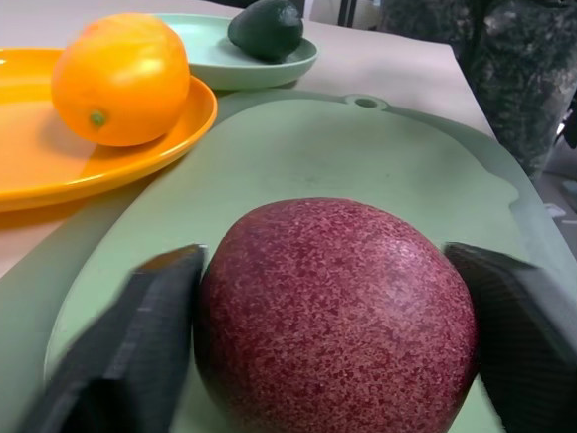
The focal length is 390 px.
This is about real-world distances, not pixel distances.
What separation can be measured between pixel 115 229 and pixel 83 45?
9.8 centimetres

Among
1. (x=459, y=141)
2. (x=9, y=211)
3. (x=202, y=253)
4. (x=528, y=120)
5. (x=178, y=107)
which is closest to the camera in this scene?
(x=202, y=253)

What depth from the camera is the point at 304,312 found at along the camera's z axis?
6.7 centimetres

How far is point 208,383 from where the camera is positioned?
80 mm

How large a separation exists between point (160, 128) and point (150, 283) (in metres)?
0.148

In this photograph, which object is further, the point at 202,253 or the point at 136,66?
the point at 136,66

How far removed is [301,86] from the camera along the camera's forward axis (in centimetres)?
33.7

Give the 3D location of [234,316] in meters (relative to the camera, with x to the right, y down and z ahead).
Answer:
(-0.010, 0.018, 0.071)

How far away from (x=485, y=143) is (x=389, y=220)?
8.94 inches

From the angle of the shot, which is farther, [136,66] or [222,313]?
[136,66]

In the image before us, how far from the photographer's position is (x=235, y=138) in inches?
9.24

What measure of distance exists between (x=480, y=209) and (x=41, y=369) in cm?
19.6

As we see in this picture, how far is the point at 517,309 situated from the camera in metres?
0.071

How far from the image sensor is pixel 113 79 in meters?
0.183

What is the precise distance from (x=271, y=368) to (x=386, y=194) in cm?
15.2

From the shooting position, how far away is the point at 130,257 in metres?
0.143

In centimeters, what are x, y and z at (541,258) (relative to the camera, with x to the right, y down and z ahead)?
(11.2, 1.9, 17.1)

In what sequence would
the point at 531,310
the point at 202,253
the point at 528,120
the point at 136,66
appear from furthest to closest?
the point at 528,120 → the point at 136,66 → the point at 202,253 → the point at 531,310

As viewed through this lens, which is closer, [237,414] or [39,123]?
[237,414]

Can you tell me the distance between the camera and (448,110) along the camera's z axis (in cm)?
33.4

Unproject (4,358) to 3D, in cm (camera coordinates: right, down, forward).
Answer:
(-7.8, 3.9, 10.6)

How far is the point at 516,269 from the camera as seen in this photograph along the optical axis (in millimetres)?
77

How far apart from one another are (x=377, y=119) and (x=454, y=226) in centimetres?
13.0
